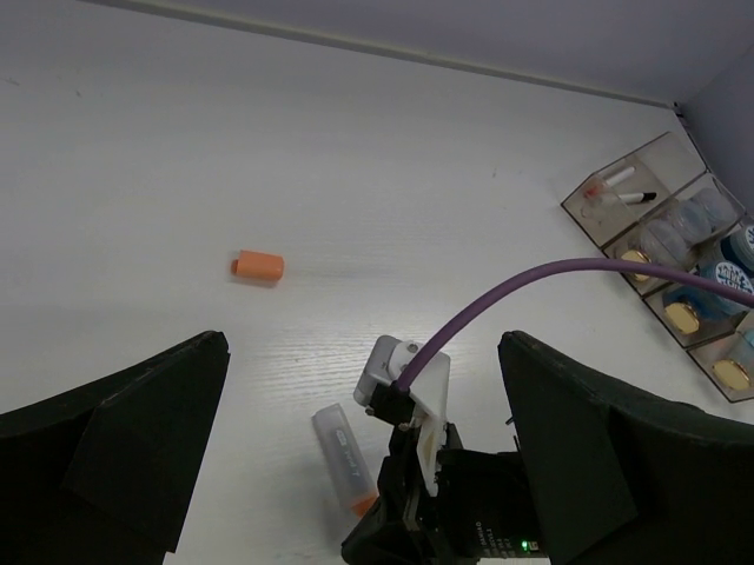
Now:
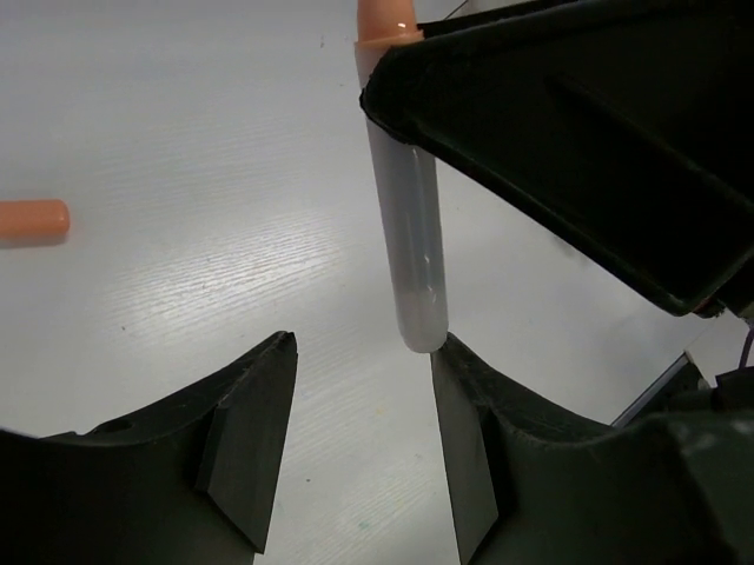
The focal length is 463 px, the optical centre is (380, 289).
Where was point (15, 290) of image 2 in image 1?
[236, 313]
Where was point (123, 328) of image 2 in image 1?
[296, 360]
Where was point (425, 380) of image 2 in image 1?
hidden
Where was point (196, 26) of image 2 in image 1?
[399, 150]
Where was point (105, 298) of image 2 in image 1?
[290, 334]
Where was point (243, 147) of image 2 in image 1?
[414, 243]
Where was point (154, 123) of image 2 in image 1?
[354, 214]
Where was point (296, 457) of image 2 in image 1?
hidden
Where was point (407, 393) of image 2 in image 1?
hidden
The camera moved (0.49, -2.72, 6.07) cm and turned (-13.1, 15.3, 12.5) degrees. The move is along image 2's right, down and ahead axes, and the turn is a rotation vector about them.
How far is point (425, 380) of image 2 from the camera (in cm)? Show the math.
Same point in image 1: hidden, so can't triangulate
Depth by eye ~ 40.9 cm
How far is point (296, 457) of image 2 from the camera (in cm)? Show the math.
Same point in image 1: hidden, so can't triangulate
Depth by eye ~ 33.4 cm
